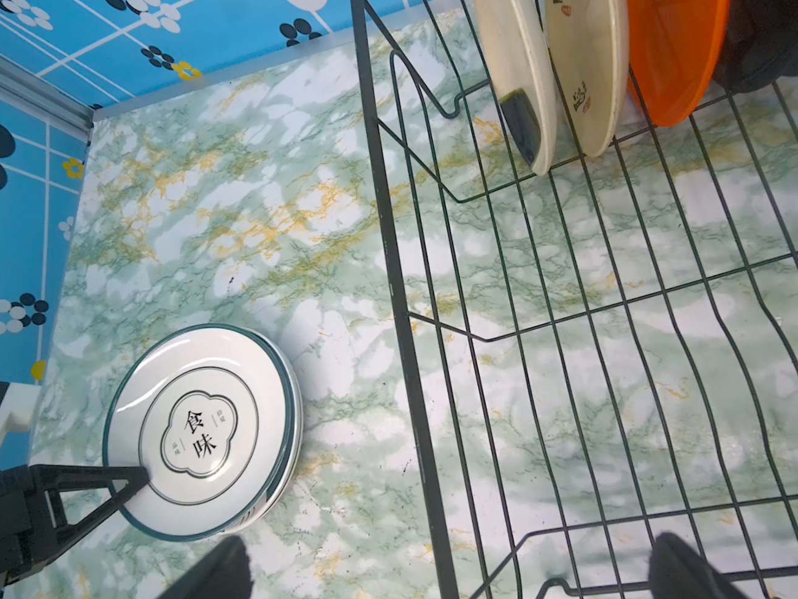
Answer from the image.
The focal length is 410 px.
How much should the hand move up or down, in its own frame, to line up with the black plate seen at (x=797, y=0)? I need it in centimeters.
In the gripper frame, the vertical correction needed to align with the black plate seen at (x=797, y=0) is 13.5 cm up.

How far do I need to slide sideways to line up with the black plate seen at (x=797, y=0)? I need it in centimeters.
It's 19.1 cm right.

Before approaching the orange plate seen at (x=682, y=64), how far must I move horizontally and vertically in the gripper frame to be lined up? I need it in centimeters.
Move the gripper 14.7 cm right and 10.9 cm up.

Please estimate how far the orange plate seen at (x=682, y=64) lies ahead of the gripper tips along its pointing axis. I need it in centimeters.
Estimated 23.1 cm.

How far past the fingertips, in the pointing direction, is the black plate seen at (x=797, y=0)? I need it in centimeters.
21.0 cm ahead.

